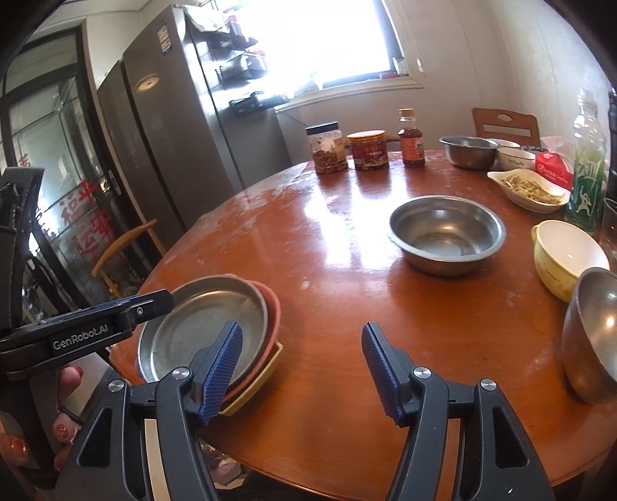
### How far does the spot at pixel 262,129 lie from the point of view of this shot (mm)?
About 1168 mm

### From the camera, how far is the spot at pixel 427,215 (mm)?
About 283 mm

### Estimate depth: the spot at pixel 342,210. Measure in mm.
About 411 mm

